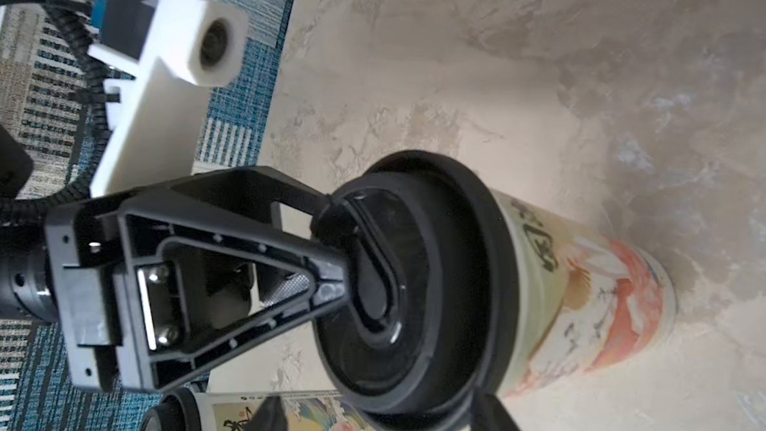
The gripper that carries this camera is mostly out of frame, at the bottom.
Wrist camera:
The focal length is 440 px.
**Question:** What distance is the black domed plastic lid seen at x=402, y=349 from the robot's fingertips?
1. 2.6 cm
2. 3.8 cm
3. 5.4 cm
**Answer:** 2. 3.8 cm

